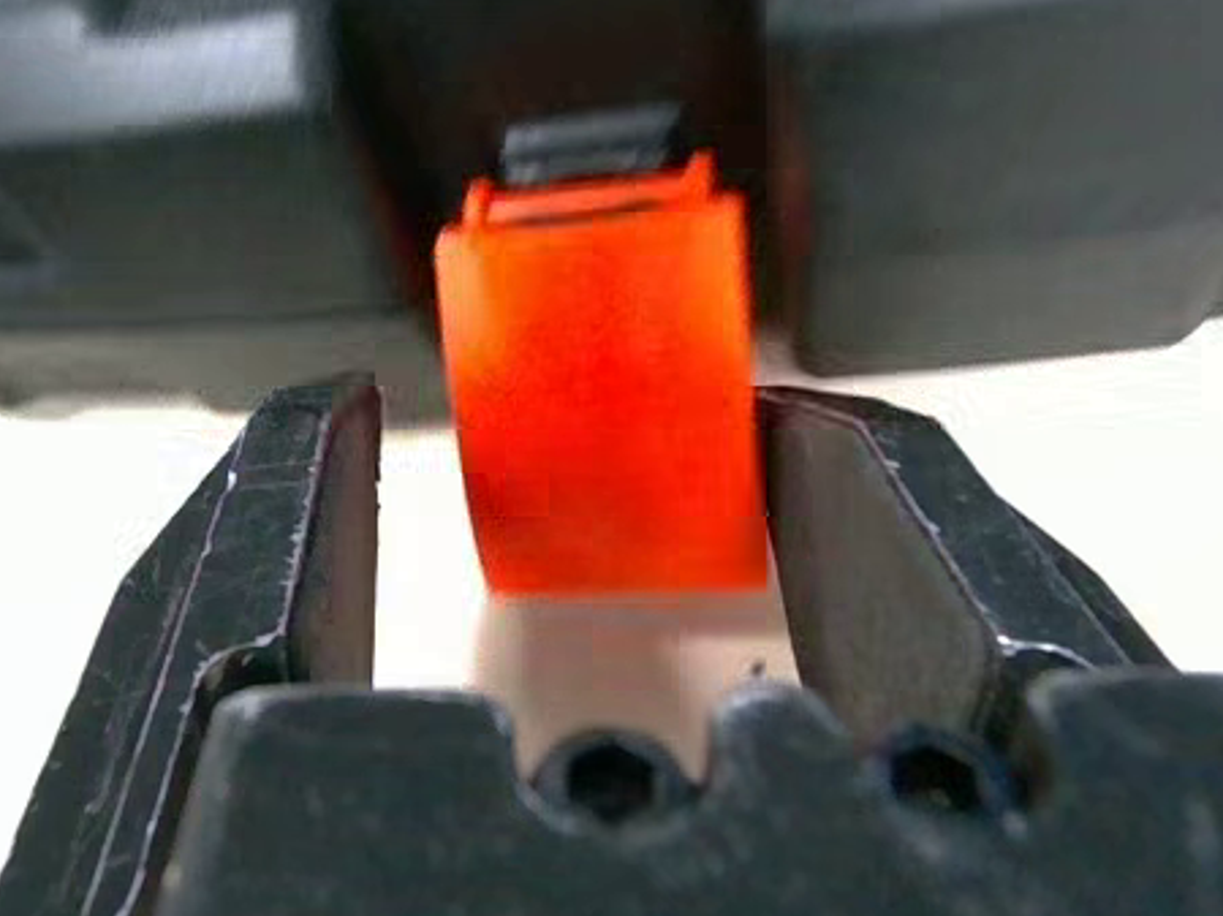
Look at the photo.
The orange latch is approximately 2.8 cm in width.
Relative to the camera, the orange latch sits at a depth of 9.5 cm.
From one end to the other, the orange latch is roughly 4.0 cm.
